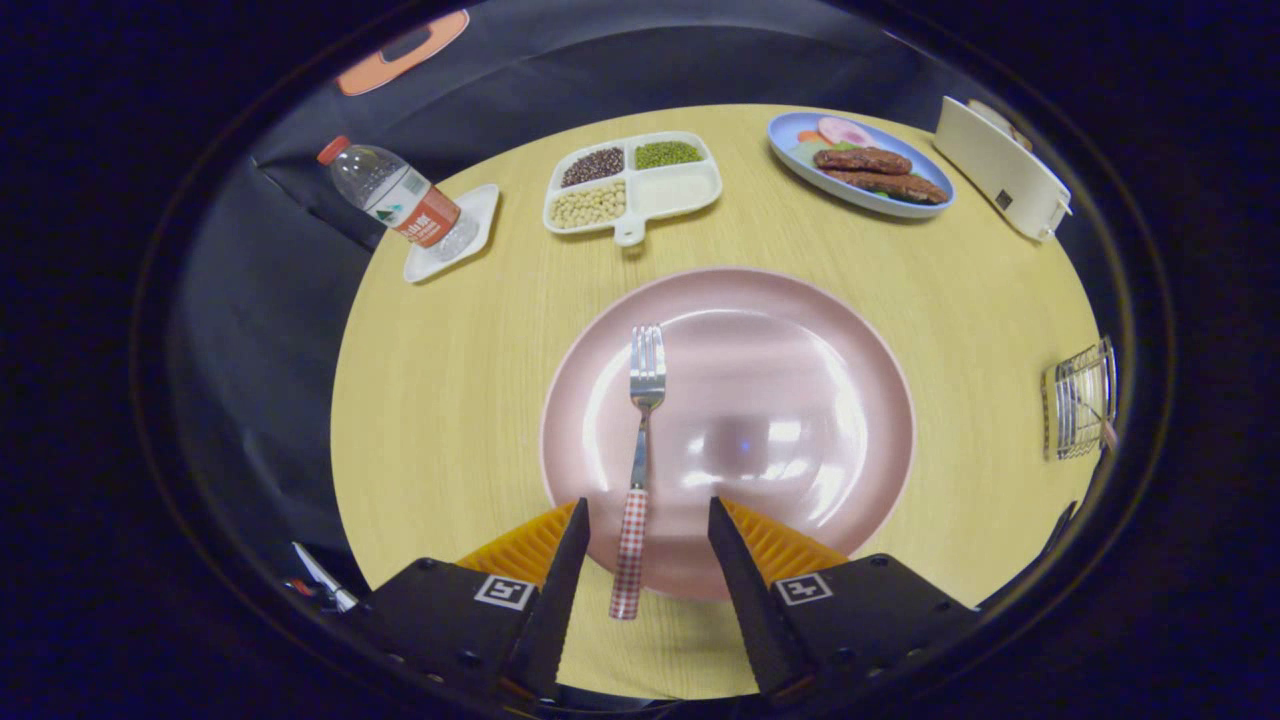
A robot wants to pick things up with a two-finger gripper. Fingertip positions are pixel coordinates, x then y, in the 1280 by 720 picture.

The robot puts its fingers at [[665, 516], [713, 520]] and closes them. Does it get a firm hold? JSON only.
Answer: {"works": false, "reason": "misses"}

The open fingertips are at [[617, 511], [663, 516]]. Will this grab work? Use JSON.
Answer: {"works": true}

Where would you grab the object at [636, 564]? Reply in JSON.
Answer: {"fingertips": [[615, 486], [670, 487]]}

